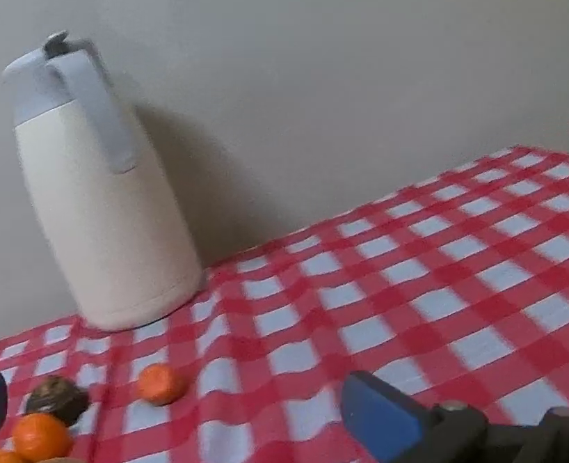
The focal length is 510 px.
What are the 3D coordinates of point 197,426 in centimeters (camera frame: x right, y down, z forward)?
(-4.6, 11.0, 27.6)

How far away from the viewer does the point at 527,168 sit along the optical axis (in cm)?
50.7

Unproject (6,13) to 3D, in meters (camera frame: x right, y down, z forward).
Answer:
(-0.281, -0.237, 0.456)

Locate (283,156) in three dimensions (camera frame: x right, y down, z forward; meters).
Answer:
(0.000, -0.081, 0.559)

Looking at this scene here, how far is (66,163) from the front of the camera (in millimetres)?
387

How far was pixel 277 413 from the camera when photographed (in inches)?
10.70

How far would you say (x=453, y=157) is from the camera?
1.980 ft

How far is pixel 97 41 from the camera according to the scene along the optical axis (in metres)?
0.49

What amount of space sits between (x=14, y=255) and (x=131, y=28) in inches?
11.03

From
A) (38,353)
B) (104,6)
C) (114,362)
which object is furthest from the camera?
(104,6)

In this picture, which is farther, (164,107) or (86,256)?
(164,107)

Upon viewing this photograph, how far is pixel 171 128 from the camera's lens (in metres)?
0.53

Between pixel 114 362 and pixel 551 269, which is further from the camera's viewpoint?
pixel 114 362

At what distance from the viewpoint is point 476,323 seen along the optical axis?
0.30 metres

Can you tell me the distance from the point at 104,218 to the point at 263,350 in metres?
0.17

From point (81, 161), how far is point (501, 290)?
32.7cm

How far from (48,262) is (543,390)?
0.50 metres

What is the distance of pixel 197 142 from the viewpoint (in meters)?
0.54

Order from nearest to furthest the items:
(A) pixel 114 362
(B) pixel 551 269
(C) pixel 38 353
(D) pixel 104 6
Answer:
(B) pixel 551 269 → (A) pixel 114 362 → (C) pixel 38 353 → (D) pixel 104 6

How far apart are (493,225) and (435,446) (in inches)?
14.68

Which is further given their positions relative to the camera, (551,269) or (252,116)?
(252,116)

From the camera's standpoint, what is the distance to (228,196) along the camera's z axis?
55.6 centimetres

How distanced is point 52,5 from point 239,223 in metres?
0.31
